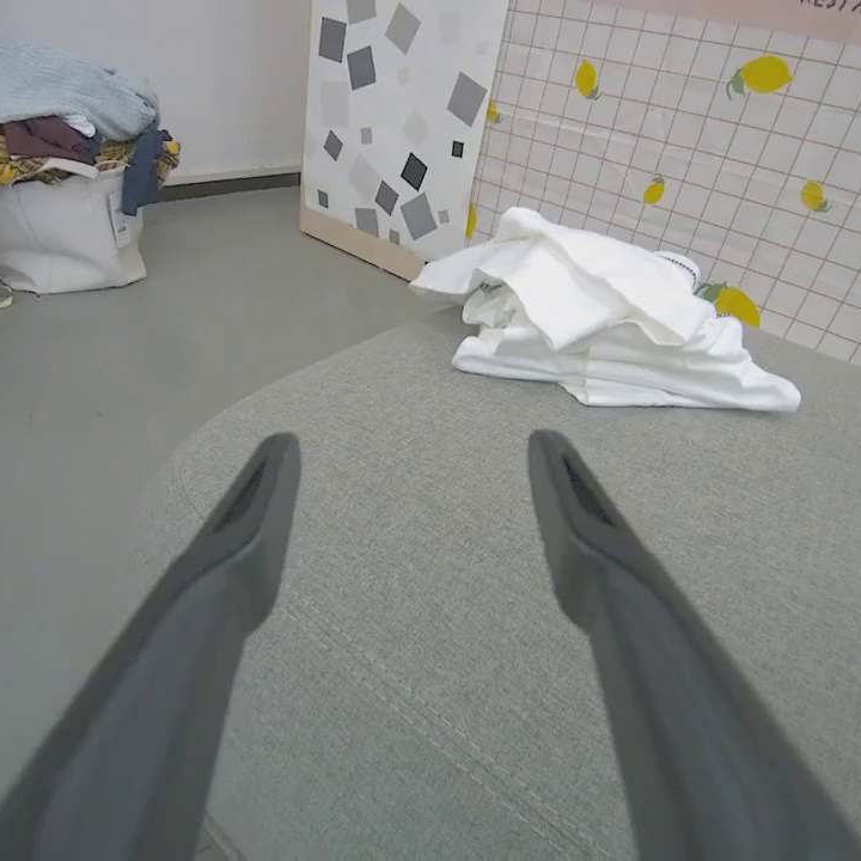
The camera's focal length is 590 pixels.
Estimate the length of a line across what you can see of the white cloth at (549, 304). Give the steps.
Actual size ≈ 24.5 cm
Edge pixels: (422, 270), (752, 360)
Size in the image = √((752 - 422)² + (360 - 270)²) = 342 px
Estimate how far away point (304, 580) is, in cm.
26.9
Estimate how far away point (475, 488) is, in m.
0.304
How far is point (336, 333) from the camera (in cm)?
120.4
